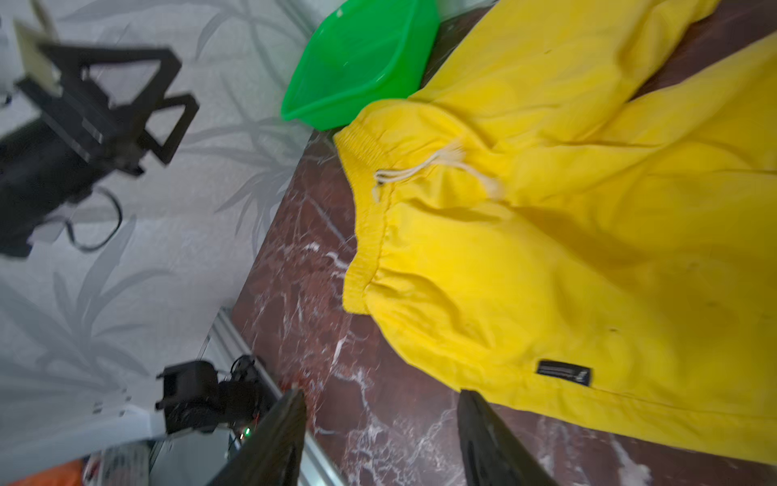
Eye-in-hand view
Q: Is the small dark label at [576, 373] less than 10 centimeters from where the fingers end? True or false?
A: False
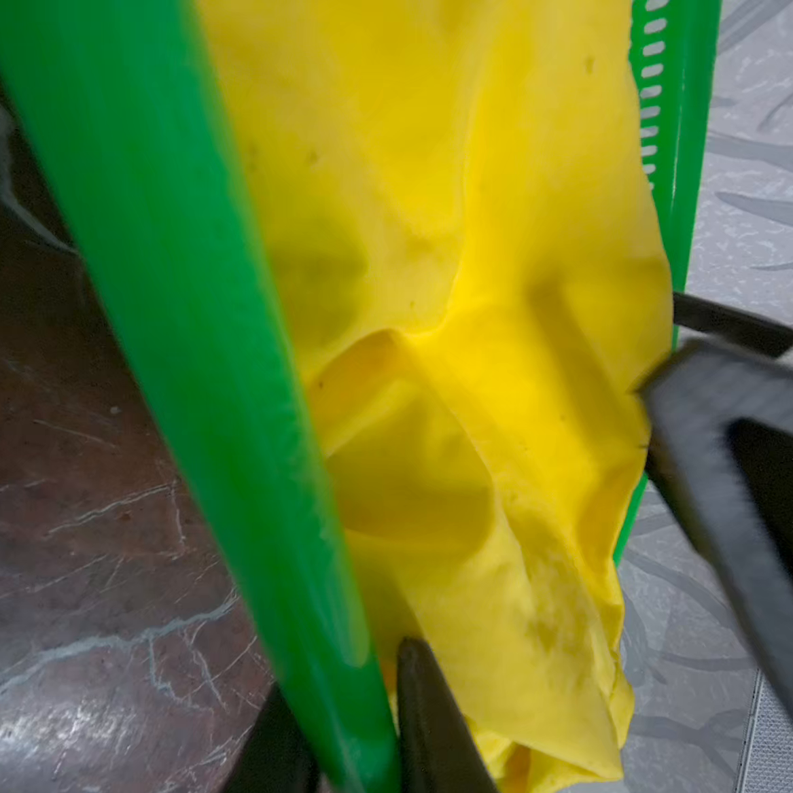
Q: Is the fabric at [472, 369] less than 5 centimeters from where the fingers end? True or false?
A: False
